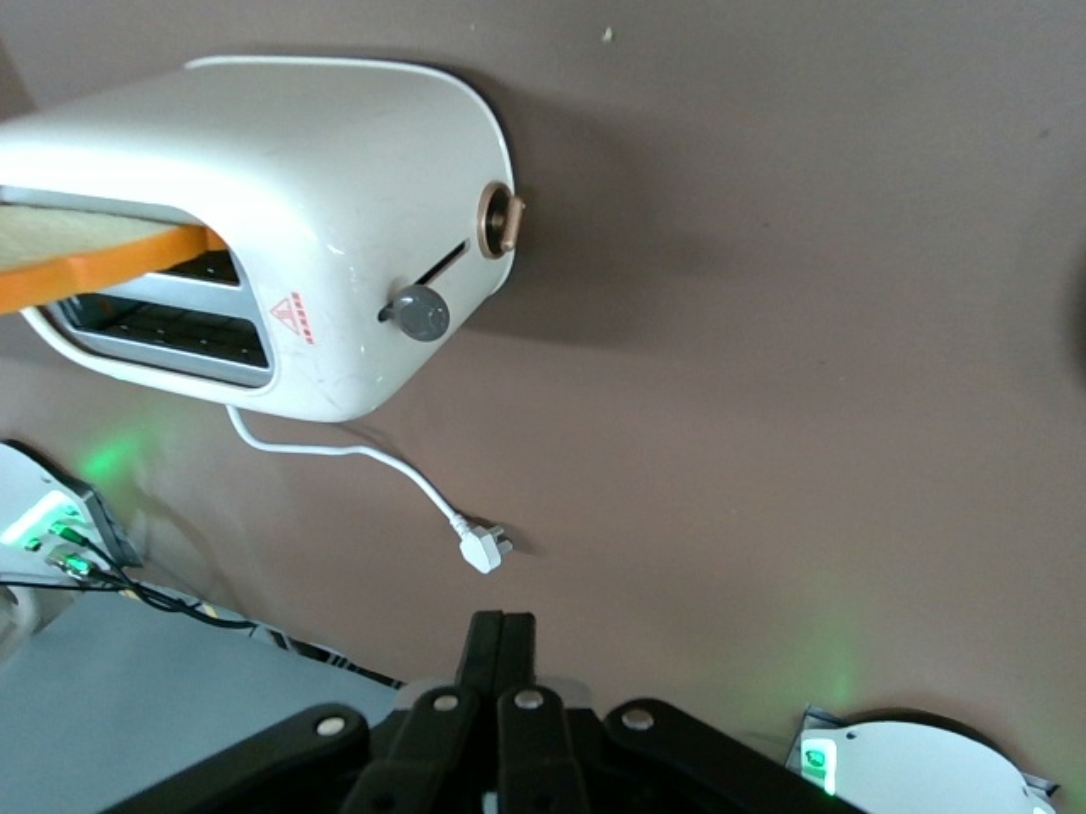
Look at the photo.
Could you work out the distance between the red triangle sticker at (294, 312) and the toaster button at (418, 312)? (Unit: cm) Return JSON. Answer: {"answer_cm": 5.0}
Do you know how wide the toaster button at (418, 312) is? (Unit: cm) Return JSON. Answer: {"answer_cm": 2.5}
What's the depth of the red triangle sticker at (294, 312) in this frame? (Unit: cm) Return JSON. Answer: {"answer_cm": 26.1}
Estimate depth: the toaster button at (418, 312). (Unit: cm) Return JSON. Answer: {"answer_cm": 25.9}
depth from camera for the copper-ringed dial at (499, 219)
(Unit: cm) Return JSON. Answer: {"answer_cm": 34.0}
